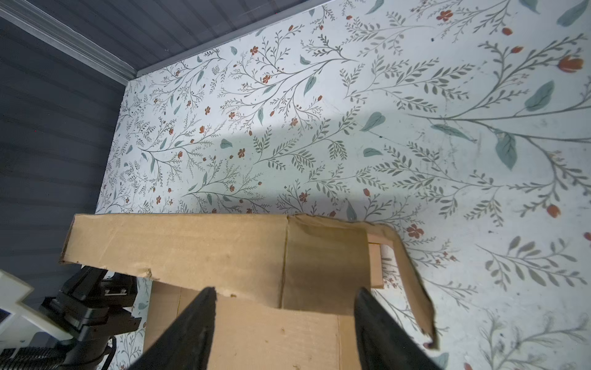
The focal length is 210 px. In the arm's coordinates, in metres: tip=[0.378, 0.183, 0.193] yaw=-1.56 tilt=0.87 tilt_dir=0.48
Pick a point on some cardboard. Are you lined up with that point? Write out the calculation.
Cardboard: at (191, 244)
Going straight down, the gripper lands at: (295, 292)
Error right in the picture ≈ -0.080 m
Error up in the picture ≈ 0.023 m
Picture right, in the arm's axes = (cos(yaw), sin(yaw)) = (cos(-1.56), sin(-1.56)) = (0.011, -1.000)
Picture up, in the arm's axes = (-sin(yaw), cos(yaw)) = (1.000, 0.011)
Move = error right × picture right + error up × picture up = -0.080 × (0.011, -1.000) + 0.023 × (1.000, 0.011) = (0.022, 0.080) m
New position = tip + move = (0.378, 0.183) + (0.022, 0.080) = (0.400, 0.263) m
Distance to move = √(0.022² + 0.080²) = 0.083 m
Lined up (within 0.02 m)? 0.083 ≥ 0.02, so no
